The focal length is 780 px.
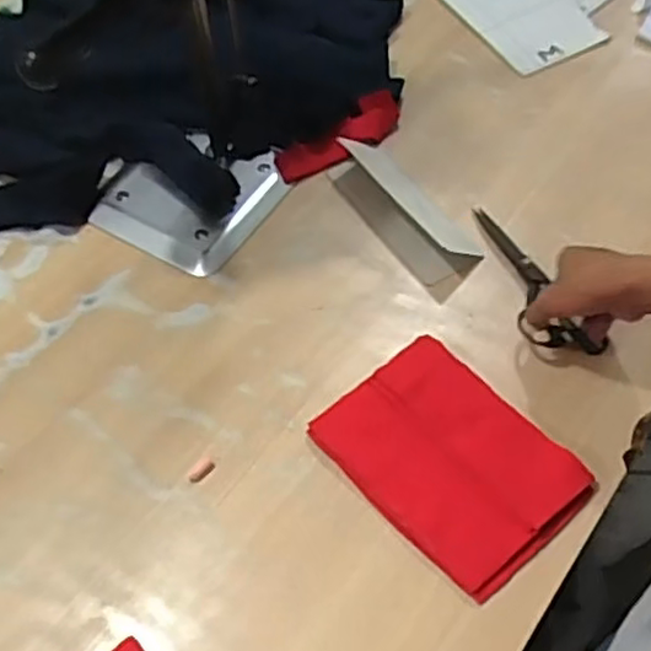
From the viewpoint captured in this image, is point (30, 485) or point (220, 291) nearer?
point (30, 485)

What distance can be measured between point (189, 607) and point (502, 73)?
0.762m

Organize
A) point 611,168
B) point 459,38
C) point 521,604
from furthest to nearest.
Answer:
1. point 459,38
2. point 611,168
3. point 521,604

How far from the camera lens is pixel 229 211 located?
91.2 cm

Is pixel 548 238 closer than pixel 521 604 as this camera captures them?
No

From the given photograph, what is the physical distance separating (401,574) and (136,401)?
302 mm

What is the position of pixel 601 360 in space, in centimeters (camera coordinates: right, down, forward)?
(26.5, 3.5, 75.0)

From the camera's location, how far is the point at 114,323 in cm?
81.8

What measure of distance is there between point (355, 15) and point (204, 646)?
33.34 inches

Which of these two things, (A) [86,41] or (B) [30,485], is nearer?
(B) [30,485]

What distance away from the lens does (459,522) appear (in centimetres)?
66.1

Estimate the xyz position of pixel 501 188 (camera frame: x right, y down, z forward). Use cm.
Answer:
(20.0, -15.4, 90.0)

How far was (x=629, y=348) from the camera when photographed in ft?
2.476

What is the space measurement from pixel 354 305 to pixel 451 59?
1.356ft

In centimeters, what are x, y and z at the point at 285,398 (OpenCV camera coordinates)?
(-3.8, 7.2, 75.8)

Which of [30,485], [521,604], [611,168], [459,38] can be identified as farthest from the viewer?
[459,38]

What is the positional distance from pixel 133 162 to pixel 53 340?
0.843ft

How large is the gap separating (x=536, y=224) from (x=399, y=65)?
30.7 centimetres

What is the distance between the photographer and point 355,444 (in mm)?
706

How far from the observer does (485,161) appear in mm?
931

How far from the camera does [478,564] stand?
64.1 cm

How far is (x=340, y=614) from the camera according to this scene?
635mm

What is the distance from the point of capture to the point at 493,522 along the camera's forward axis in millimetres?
656
